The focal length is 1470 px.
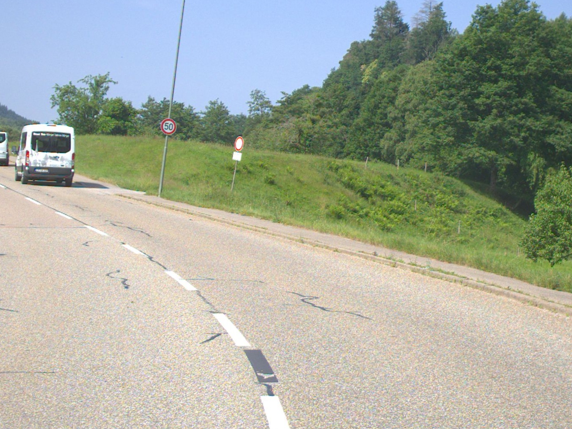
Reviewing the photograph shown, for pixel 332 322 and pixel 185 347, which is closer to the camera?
pixel 185 347

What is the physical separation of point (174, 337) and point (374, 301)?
458cm

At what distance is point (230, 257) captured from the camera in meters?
25.4

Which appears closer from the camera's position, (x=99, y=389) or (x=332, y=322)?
(x=99, y=389)

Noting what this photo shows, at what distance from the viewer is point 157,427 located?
9.30 m

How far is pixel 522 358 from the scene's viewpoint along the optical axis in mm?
12994

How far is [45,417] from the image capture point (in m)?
9.63

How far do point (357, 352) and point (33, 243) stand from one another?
15.3 m

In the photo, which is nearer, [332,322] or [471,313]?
[332,322]

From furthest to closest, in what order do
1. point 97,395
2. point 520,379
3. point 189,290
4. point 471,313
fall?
1. point 189,290
2. point 471,313
3. point 520,379
4. point 97,395

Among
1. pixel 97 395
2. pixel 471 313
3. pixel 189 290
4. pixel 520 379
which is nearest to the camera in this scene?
pixel 97 395

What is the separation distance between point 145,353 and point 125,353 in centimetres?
18

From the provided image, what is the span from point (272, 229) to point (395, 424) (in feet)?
79.5

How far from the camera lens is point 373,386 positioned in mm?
11119

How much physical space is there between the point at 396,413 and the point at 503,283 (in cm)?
1008

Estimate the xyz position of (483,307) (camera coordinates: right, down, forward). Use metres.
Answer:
(2.36, 1.11, 17.55)

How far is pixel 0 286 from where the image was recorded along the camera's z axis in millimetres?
19687

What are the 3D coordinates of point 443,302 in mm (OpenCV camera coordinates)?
(1956, 1080, 18189)

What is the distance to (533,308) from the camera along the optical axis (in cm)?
1750

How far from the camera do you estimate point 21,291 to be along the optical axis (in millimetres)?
19051

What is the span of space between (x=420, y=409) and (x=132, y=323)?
19.8 feet

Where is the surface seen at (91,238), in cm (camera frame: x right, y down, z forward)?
(-387, 48, 2932)

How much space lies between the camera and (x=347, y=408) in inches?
401
